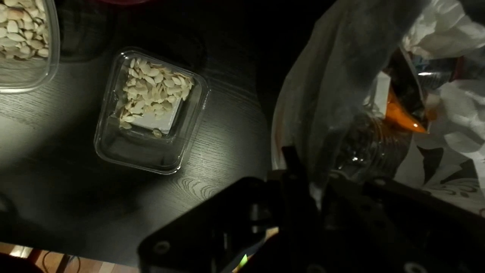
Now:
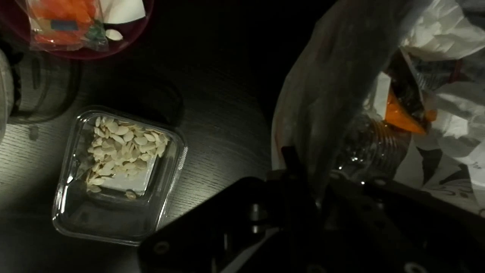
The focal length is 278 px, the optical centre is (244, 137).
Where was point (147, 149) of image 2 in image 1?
[174, 91]
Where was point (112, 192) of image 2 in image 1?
[141, 130]
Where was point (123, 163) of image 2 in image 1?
[152, 103]
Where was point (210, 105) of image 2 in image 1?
[230, 55]
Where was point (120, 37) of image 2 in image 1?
out of view
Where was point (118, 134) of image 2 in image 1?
[149, 76]
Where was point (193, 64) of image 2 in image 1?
[217, 14]
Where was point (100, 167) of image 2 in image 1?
[132, 105]
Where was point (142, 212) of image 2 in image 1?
[166, 149]
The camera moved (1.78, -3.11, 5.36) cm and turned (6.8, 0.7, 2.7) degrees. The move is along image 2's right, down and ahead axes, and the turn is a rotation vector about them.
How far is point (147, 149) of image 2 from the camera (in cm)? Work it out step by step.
In image 1: (174, 91)
Lens distortion: small
With the camera's turn undone = (174, 91) rotated by (-6.8, -0.7, -2.7) degrees = (170, 128)
Parallax in x = 170 - 147 = 23 px
Pixels from centre = 170 - 244 = -74 px
Depth = (focal length · move right - pixels from centre · move ahead) / parallax = (278 · 1.78 - (-74) · 5.36) / 23 = (494.84 - (-396.64)) / 23 = 891.48 / 23 = 38.8 cm
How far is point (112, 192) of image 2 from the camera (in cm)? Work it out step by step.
In image 1: (141, 130)
Lens distortion: small
With the camera's turn undone = (141, 130) rotated by (-6.8, -0.7, -2.7) degrees = (137, 168)
Parallax in x = 137 - 112 = 25 px
Pixels from centre = 137 - 244 = -107 px
Depth = (focal length · move right - pixels from centre · move ahead) / parallax = (278 · 1.78 - (-107) · 5.36) / 25 = (494.84 - (-573.52)) / 25 = 1068.36 / 25 = 42.7 cm
